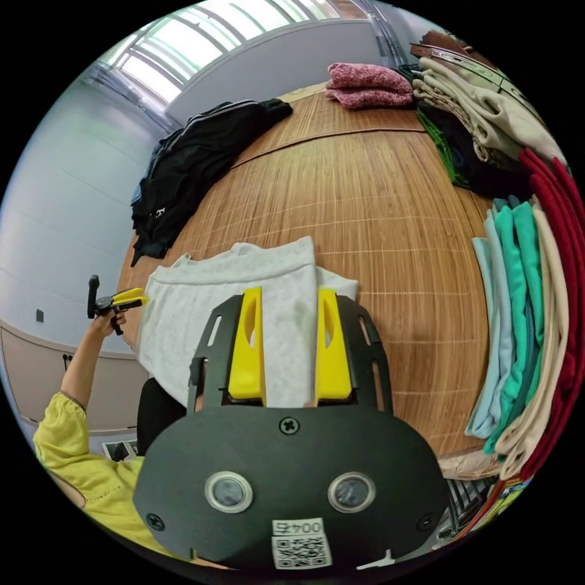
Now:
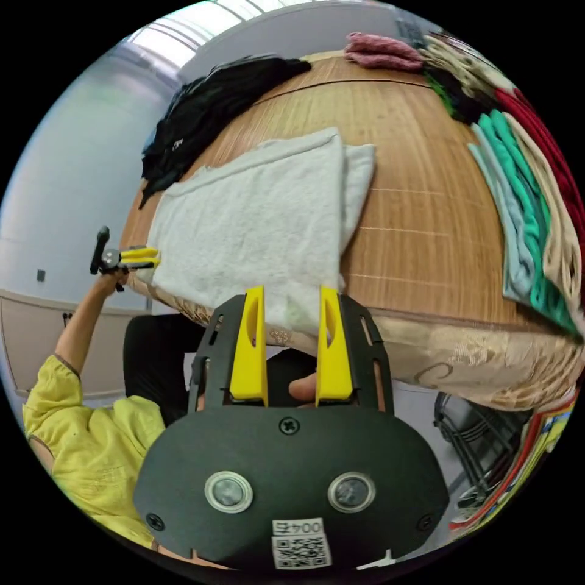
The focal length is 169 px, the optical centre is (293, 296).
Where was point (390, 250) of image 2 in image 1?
hidden
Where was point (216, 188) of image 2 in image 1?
[196, 298]
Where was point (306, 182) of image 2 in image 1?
[280, 337]
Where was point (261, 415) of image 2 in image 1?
on the gripper
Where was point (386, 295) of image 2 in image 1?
hidden
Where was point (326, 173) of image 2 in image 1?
[300, 339]
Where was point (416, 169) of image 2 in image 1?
[405, 304]
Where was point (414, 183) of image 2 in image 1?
[399, 329]
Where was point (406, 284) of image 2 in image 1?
hidden
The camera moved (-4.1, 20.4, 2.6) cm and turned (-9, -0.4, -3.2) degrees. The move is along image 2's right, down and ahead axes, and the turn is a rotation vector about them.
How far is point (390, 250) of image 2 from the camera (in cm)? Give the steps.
Same point in image 1: hidden, so can't triangulate
Estimated depth ≈ 20.5 cm
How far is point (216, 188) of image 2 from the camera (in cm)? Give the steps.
Same point in image 1: (196, 298)
Lens distortion: too large to triangulate
Estimated depth ≈ 35.3 cm
